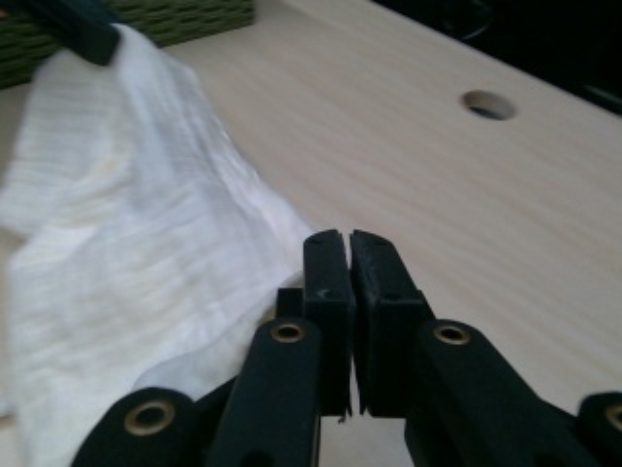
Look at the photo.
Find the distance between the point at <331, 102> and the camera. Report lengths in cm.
The point at <331, 102> sits about 35.8 cm away.

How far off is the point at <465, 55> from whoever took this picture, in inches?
The point at <465, 55> sits about 17.1 in away.

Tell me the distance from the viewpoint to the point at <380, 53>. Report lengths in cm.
That's 42.4 cm.

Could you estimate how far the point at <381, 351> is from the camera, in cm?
That's 7.5 cm.

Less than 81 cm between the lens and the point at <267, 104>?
Yes

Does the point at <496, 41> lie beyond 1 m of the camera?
Yes

